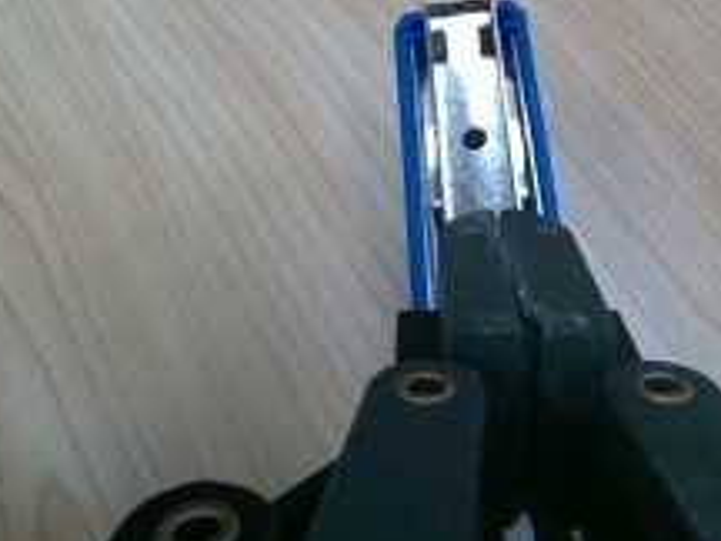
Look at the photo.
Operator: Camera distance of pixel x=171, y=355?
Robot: I'd estimate 15.8cm.
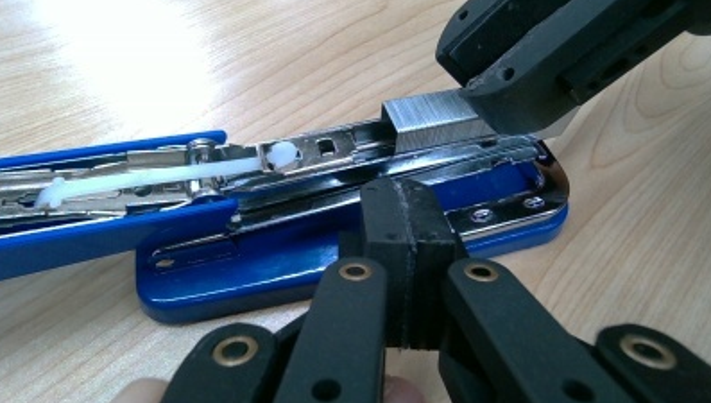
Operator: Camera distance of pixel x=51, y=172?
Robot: I'd estimate 9.0cm.
